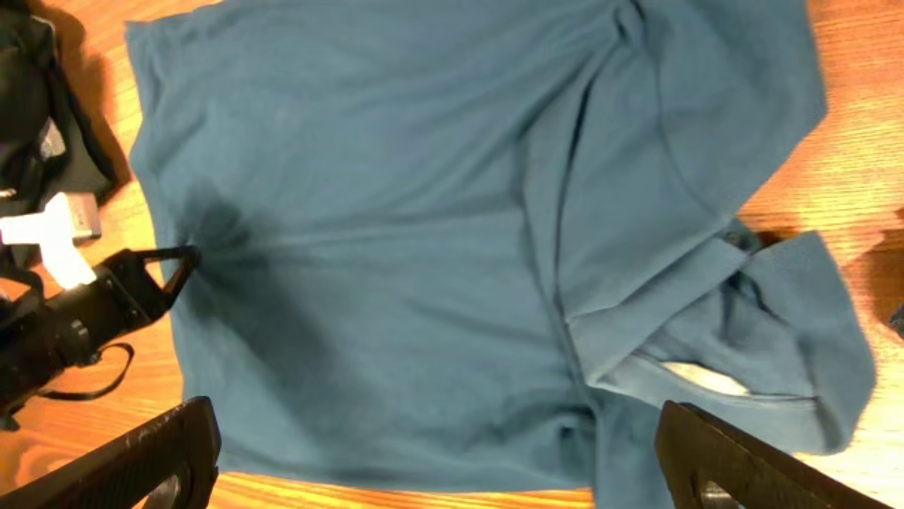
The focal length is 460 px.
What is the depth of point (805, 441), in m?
0.294
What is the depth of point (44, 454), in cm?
64.4
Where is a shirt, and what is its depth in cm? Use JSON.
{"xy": [423, 212], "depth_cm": 38.7}
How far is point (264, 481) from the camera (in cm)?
49.9
